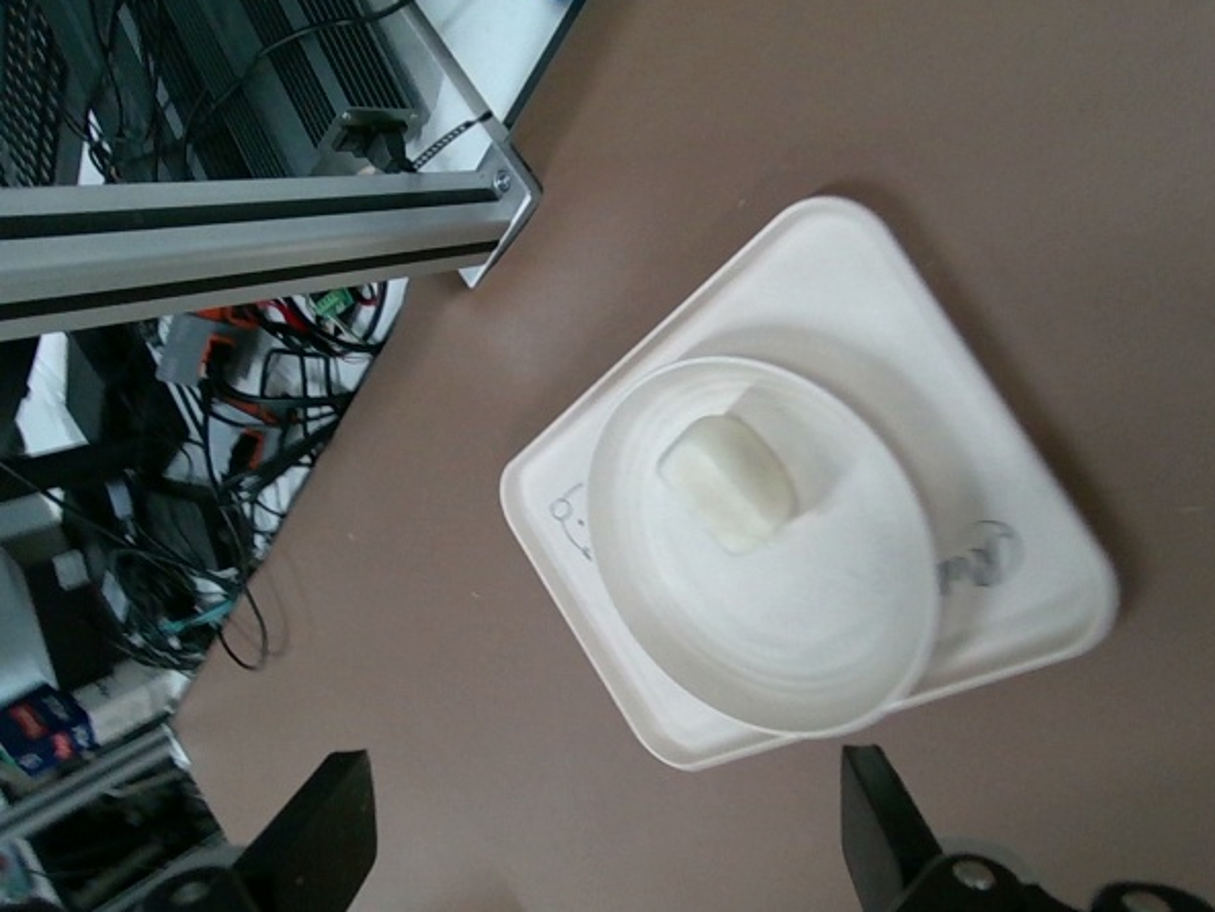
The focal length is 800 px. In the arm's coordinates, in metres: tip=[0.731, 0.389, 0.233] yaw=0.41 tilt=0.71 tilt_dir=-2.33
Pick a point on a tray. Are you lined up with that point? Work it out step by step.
Tray: pixel (1002, 511)
Where the gripper would land if it went straight down: (969, 454)
Error right in the image ≈ 0.017 m
Error up in the image ≈ -0.021 m
Image right, in the arm's axes = (cos(yaw), sin(yaw)) = (cos(0.41), sin(0.41)) = (0.917, 0.399)
Image up, in the arm's axes = (-sin(yaw), cos(yaw)) = (-0.399, 0.917)
Move = error right · image right + error up · image up = 0.017 · (0.917, 0.399) + (-0.021) · (-0.399, 0.917) = (0.024, -0.012) m
Goal = tip + move = (0.731, 0.389) + (0.024, -0.012) = (0.755, 0.377) m
Distance to move = √(0.024² + (-0.012)²) = 0.027 m
Lined up (within 0.02 m)? 0.027 ≥ 0.02, so no
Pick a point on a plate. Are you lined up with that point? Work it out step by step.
Plate: pixel (822, 636)
Where the gripper would land if it went straight down: (969, 454)
Error right in the image ≈ -0.057 m
Error up in the image ≈ -0.109 m
Image right, in the arm's axes = (cos(yaw), sin(yaw)) = (cos(0.41), sin(0.41)) = (0.917, 0.399)
Image up, in the arm's axes = (-sin(yaw), cos(yaw)) = (-0.399, 0.917)
Move = error right · image right + error up · image up = -0.057 · (0.917, 0.399) + (-0.109) · (-0.399, 0.917) = (-0.009, -0.123) m
Goal = tip + move = (0.731, 0.389) + (-0.009, -0.123) = (0.722, 0.266) m
Distance to move = √((-0.009)² + (-0.123)²) = 0.123 m
Lined up (within 0.02 m)? 0.123 ≥ 0.02, so no
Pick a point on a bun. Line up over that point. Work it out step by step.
Bun: pixel (726, 484)
Where the gripper would land if it went straight down: (969, 454)
Error right in the image ≈ -0.106 m
Error up in the image ≈ -0.033 m
Image right, in the arm's axes = (cos(yaw), sin(yaw)) = (cos(0.41), sin(0.41)) = (0.917, 0.399)
Image up, in the arm's axes = (-sin(yaw), cos(yaw)) = (-0.399, 0.917)
Move = error right · image right + error up · image up = -0.106 · (0.917, 0.399) + (-0.033) · (-0.399, 0.917) = (-0.084, -0.073) m
Goal = tip + move = (0.731, 0.389) + (-0.084, -0.073) = (0.647, 0.316) m
Distance to move = √((-0.084)² + (-0.073)²) = 0.111 m
Lined up before the move (within 0.02 m)? 0.111 ≥ 0.02, so no
